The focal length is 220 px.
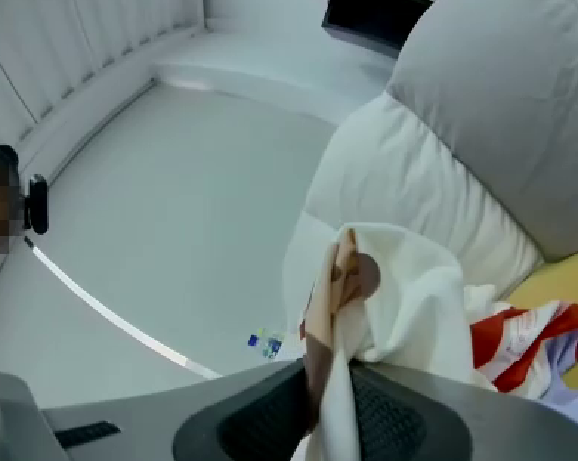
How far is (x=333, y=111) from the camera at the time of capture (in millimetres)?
1743

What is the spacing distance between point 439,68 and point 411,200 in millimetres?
170

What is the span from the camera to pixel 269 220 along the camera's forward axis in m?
1.375

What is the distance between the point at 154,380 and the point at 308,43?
3.241 m

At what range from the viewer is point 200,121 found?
5.983 ft

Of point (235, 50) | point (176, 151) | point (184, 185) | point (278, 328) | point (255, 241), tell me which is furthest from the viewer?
point (235, 50)

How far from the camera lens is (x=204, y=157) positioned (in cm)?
162.0

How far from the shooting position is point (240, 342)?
1.039m

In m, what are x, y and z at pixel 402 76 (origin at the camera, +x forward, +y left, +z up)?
(0.260, -0.152, 0.224)

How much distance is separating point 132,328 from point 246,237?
81.7cm

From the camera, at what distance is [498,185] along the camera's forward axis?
0.197 meters

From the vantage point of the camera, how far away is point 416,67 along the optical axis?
23.1 cm

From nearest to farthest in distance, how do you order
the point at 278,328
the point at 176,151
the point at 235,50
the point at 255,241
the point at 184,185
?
1. the point at 278,328
2. the point at 255,241
3. the point at 184,185
4. the point at 176,151
5. the point at 235,50

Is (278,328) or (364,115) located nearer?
(364,115)

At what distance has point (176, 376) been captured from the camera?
94.8cm

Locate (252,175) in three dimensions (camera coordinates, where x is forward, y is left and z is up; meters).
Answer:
(1.545, 0.259, 0.383)

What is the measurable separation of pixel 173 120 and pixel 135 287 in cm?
146.5

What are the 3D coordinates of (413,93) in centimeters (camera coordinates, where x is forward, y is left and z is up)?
(25.6, -16.3, 19.4)

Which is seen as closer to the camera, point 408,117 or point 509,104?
point 509,104

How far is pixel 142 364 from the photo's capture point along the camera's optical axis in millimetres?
964

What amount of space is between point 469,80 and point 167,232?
1490mm

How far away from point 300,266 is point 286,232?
2.871ft

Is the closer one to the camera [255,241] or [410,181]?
[410,181]
